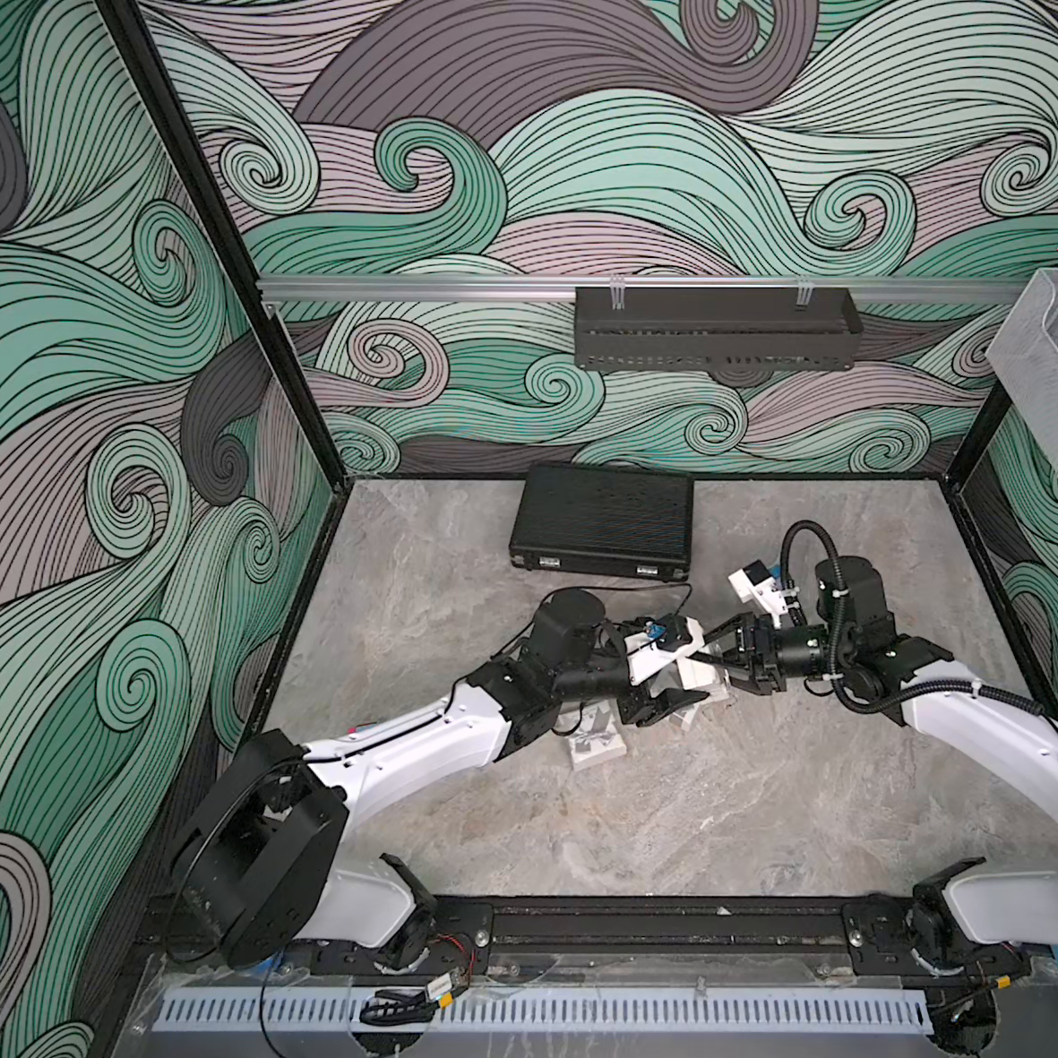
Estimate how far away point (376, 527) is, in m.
1.165
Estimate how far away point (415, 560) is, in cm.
111.5
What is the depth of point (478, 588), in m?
1.083
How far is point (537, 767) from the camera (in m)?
0.880
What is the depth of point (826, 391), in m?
1.143
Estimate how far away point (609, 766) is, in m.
0.882
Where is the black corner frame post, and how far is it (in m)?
(331, 470), 1.237 m
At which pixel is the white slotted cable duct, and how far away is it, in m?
(536, 1011), 0.708 m
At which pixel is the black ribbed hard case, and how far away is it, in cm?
(612, 519), 116.7 cm
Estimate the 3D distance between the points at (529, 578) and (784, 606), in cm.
47.4
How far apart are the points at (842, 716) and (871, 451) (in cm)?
55.0
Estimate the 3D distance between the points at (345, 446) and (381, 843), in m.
0.716
